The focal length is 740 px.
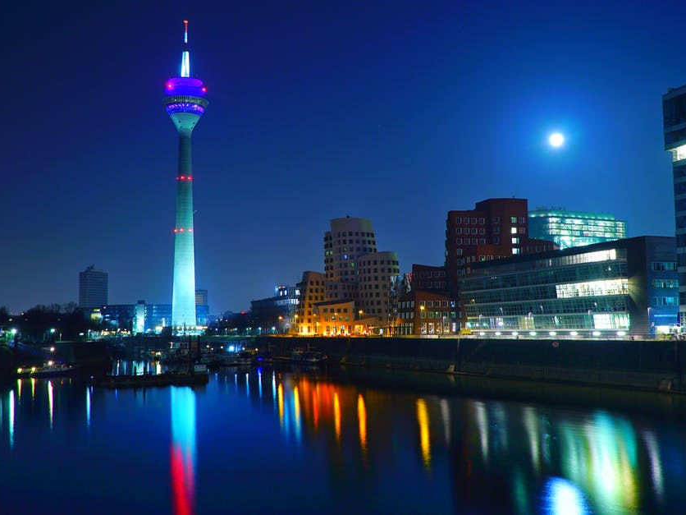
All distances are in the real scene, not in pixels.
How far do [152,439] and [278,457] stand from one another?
14510 mm

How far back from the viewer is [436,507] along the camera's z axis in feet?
115

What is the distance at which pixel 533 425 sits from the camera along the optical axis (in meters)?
56.0

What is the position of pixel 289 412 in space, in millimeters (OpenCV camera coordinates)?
(-5215, 15180, 72480)

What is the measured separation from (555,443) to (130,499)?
26.8m

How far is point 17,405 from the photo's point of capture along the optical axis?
268ft

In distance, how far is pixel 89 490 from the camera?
4172 centimetres

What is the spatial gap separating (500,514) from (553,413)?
30484 millimetres

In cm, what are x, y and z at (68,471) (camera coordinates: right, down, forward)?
(-1711, 1334, 4709)

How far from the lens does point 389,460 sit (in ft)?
151

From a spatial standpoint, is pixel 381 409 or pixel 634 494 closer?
pixel 634 494

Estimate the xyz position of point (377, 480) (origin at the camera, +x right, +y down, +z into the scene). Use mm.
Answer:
(1960, 12430, 40955)

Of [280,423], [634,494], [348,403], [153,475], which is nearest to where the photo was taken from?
[634,494]

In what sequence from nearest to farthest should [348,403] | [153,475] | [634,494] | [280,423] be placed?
[634,494]
[153,475]
[280,423]
[348,403]

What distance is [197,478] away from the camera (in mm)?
44253

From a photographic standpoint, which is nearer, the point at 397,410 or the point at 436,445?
the point at 436,445

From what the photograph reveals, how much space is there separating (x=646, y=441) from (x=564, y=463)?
849cm

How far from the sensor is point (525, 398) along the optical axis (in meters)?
72.5

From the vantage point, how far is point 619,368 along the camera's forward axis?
77492 mm

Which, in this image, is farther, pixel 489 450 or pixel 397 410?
pixel 397 410

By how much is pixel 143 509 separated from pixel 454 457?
62.0 ft

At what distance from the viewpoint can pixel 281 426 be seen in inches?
2499

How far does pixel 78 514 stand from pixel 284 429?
85.6ft
